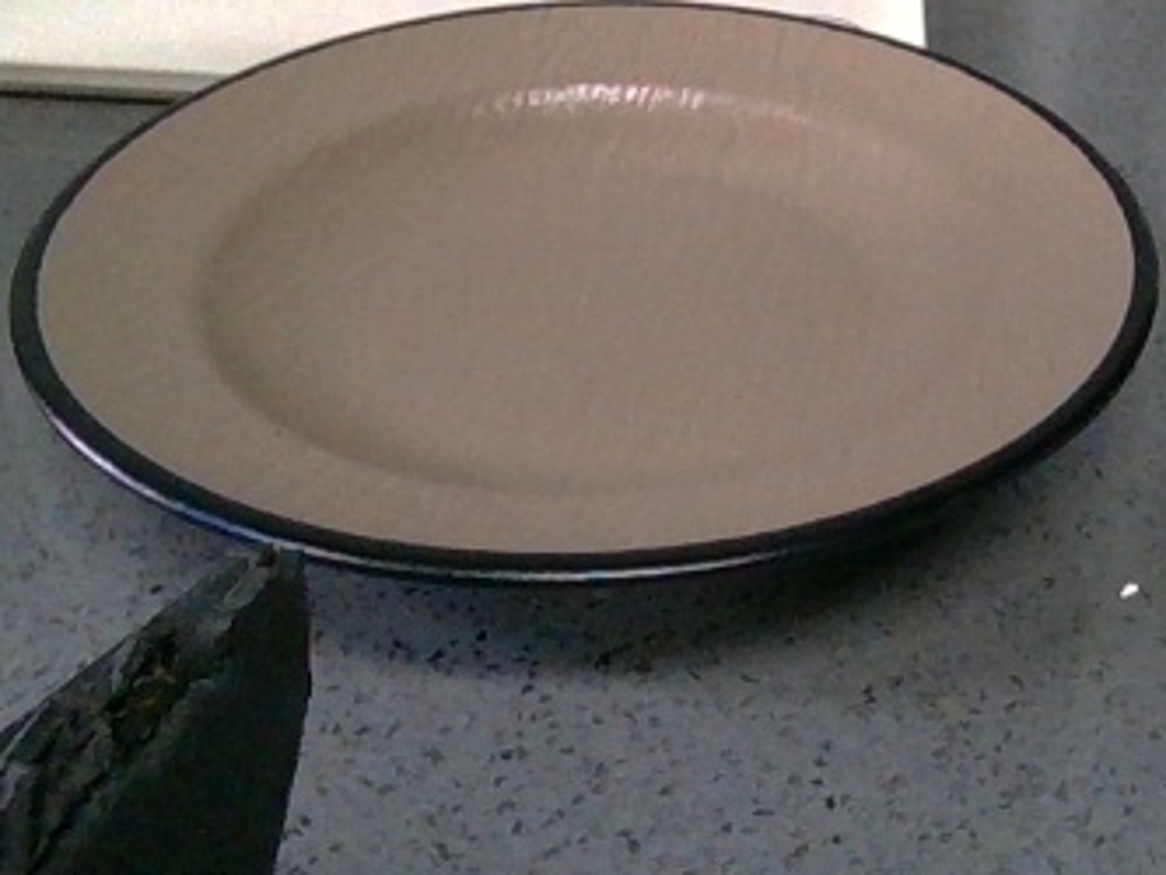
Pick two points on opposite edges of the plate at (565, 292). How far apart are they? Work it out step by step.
Physical size ≈ 21.3 cm
Edges: (12, 292), (1153, 292)
Size in the image = 1153 - 12 = 1141 px
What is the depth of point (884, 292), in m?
0.302
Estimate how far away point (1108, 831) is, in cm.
21.5
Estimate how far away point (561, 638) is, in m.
0.248
